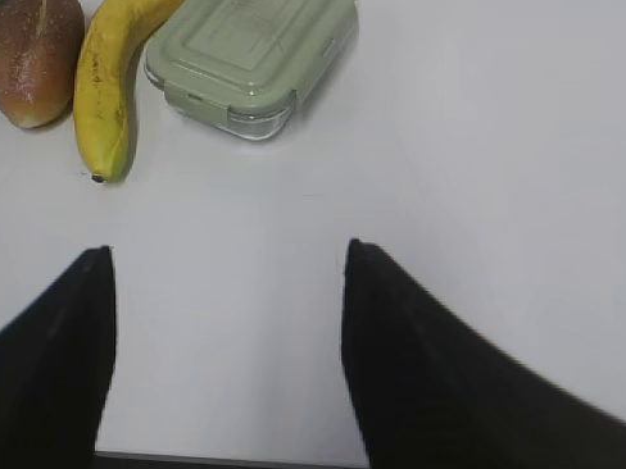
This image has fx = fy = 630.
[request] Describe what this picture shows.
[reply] A green lidded container, a yellow banana and a brown bread-like item sit near the top left of a pale surface, with two dark gripper fingers reaching in from below.
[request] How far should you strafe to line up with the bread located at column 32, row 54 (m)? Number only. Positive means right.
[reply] -0.121
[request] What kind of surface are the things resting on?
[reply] They are resting on a plain, smooth, whitish table-like surface.
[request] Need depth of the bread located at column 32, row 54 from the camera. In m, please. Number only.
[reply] 0.410
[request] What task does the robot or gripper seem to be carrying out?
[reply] It seems to be reaching over a table to handle food items or a container, though nothing is held yet.
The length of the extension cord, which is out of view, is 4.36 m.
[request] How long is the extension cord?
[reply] The extension cord is 4.36 m long.
